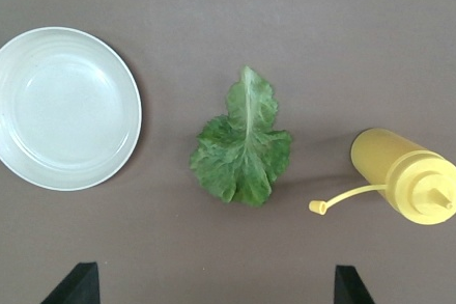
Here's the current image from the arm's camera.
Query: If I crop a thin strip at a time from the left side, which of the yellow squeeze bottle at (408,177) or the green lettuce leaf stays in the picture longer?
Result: The yellow squeeze bottle.
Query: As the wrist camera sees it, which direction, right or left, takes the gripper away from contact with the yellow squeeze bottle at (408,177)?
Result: Left.
